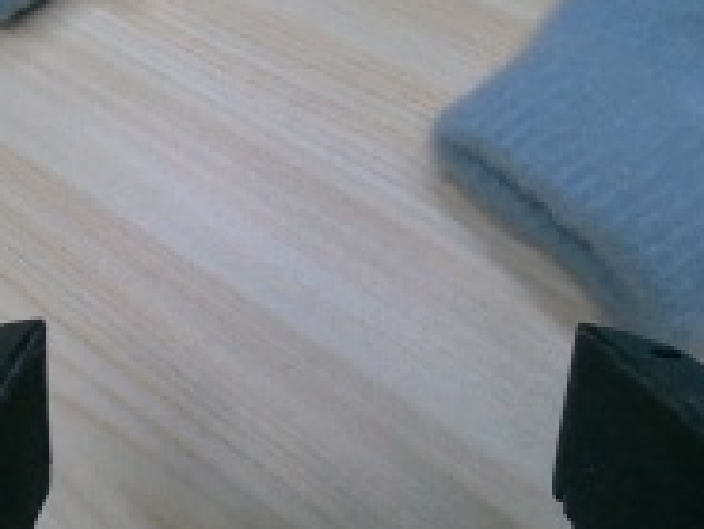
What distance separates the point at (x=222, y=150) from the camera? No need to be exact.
16 cm.
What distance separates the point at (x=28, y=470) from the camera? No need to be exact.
8 cm.
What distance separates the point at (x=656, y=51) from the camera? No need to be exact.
15 cm.
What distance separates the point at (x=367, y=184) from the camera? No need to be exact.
16 cm.
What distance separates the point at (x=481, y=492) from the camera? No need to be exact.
13 cm.
